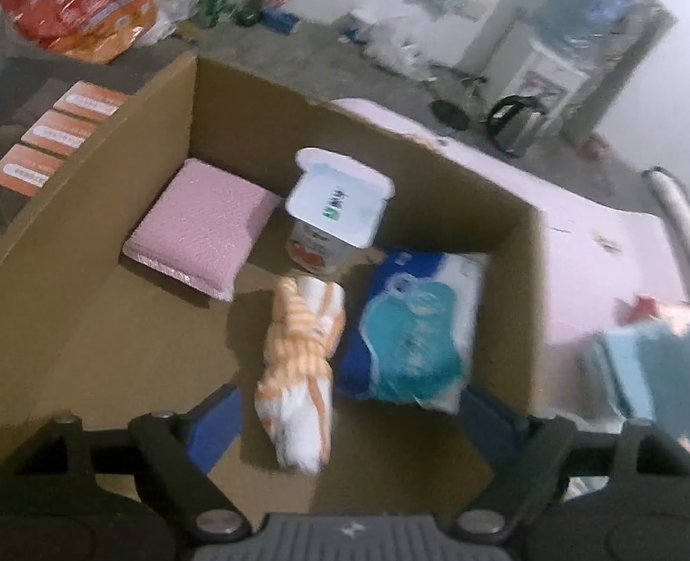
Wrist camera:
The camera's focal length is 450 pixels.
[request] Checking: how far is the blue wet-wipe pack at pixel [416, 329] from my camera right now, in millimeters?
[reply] 288 mm
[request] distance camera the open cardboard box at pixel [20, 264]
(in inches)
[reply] 7.0 in
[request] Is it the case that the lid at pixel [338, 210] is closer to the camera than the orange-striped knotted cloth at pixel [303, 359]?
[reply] No
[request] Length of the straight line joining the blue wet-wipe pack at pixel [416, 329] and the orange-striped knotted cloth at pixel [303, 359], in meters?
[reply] 0.076 m
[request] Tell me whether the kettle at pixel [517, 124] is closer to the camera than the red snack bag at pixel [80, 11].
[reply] No
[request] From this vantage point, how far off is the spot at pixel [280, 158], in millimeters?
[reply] 339 mm
